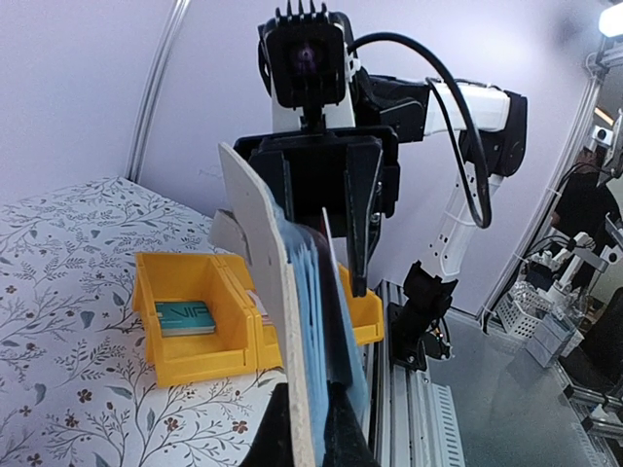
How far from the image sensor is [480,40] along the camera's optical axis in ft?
1.957

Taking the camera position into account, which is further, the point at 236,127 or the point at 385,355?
the point at 236,127

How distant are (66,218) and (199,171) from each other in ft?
1.219

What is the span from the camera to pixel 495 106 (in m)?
0.357

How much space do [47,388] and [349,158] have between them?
1.172ft

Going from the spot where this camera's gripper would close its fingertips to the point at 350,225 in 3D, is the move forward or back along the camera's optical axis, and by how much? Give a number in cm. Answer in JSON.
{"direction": "forward", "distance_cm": 5.8}

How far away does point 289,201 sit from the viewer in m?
0.165

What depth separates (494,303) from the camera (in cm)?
74.2

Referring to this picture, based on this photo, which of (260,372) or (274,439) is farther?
(260,372)

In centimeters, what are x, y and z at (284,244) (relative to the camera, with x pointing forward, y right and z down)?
(9.2, -0.7, 0.4)

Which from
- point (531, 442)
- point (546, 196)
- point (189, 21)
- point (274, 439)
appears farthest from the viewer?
point (189, 21)

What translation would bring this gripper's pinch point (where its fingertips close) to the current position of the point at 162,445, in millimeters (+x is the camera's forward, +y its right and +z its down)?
(157, -141, 156)

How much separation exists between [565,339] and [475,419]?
0.413 m

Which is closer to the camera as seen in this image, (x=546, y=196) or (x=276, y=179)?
(x=276, y=179)

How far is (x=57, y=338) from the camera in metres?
0.300

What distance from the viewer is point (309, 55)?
0.452 feet

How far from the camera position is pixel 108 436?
0.760 feet

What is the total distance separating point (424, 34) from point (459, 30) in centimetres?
8.4

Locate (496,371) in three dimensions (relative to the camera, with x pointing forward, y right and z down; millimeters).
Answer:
(573, 393, 297)

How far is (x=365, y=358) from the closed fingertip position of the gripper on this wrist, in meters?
0.441

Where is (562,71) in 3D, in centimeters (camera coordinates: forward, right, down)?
(56.7, 60.2, -37.4)

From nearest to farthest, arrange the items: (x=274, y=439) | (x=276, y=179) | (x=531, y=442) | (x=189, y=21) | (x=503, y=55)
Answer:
(x=274, y=439) < (x=276, y=179) < (x=531, y=442) < (x=503, y=55) < (x=189, y=21)

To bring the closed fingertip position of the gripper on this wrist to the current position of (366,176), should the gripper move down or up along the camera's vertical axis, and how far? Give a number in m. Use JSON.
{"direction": "up", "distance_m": 0.078}

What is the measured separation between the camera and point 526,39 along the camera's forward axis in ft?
1.864

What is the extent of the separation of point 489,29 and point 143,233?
2.827 feet

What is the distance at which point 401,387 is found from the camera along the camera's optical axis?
45.4 centimetres

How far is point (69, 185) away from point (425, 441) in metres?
0.851
